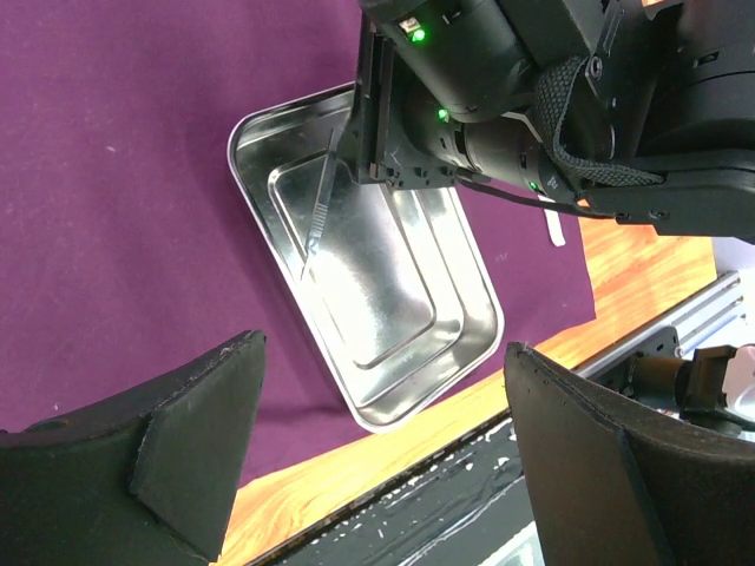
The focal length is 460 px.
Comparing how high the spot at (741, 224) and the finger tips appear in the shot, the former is higher.
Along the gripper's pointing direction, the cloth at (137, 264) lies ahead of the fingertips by 11 centimeters.
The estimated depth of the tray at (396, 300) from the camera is 39 centimeters.
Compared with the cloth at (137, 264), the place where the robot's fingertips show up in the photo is lower.
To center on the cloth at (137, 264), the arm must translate left.
